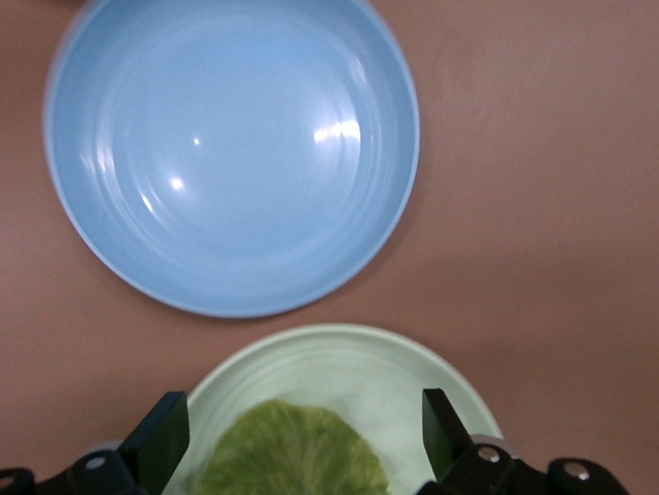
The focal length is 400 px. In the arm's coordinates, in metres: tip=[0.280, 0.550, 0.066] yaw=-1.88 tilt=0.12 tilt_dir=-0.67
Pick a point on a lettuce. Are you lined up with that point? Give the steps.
Lettuce: pixel (293, 453)
Where the gripper would land: (307, 355)
Error right in the picture ≈ -0.008 m
Error up in the picture ≈ -0.051 m
Picture right, in the arm's axes = (cos(yaw), sin(yaw)) = (cos(-1.88), sin(-1.88)) = (-0.304, -0.953)
Picture up, in the arm's axes = (-sin(yaw), cos(yaw)) = (0.953, -0.304)
Move = error right × picture right + error up × picture up = -0.008 × (-0.304, -0.953) + (-0.051) × (0.953, -0.304) = (-0.046, 0.023) m
Goal = tip + move = (0.280, 0.550) + (-0.046, 0.023) = (0.234, 0.573) m
Length of the move = √((-0.046)² + 0.023²) = 0.051 m
Lined up (within 0.02 m)? 0.051 ≥ 0.02, so no
